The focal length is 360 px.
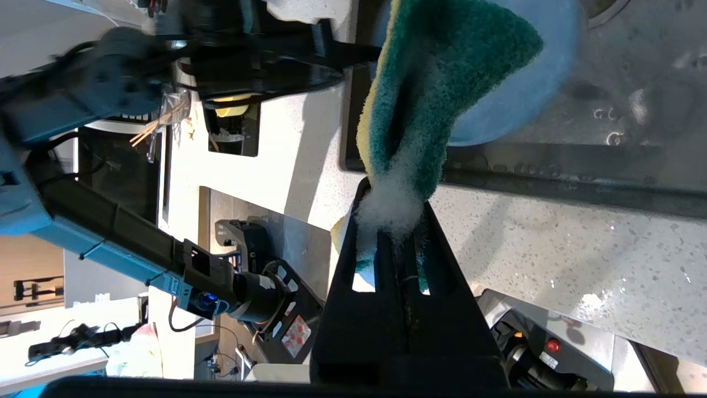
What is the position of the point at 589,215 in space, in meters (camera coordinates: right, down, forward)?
(0.206, 0.014, 0.311)

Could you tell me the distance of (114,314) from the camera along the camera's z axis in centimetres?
172.5

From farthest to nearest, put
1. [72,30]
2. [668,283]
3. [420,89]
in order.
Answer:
1. [72,30]
2. [668,283]
3. [420,89]

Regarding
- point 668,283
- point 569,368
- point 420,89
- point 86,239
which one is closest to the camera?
point 420,89

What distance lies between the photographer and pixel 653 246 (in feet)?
0.911

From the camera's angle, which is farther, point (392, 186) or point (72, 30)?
point (72, 30)

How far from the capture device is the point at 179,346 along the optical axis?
147.3 centimetres

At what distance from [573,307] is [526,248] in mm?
64

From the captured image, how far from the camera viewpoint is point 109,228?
1.520 ft

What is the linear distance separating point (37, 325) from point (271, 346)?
2.821 metres

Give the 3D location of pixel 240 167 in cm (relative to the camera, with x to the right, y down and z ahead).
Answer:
(-27.3, -7.6, 86.3)

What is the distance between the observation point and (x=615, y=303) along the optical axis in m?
0.295

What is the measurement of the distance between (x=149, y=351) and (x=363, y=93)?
1.654 metres

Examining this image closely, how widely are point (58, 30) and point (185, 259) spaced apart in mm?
1358

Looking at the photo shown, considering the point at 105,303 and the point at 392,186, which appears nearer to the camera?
the point at 392,186

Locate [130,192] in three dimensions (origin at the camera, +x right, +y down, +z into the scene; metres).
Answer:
(-0.826, -0.025, 1.316)

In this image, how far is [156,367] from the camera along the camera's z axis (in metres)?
1.585

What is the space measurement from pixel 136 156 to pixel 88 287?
29.34 inches

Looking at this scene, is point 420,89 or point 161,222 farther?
point 161,222

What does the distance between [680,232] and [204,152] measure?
1058mm

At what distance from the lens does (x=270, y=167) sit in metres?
0.748

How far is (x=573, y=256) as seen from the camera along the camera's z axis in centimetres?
31.9

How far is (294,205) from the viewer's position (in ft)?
2.212
